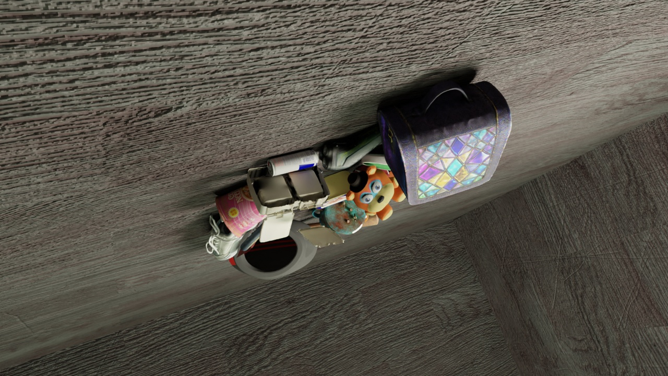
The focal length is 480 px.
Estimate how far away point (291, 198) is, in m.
0.867
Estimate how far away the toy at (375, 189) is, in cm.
112.9
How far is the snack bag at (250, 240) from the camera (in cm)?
120.9
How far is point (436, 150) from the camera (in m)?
0.804
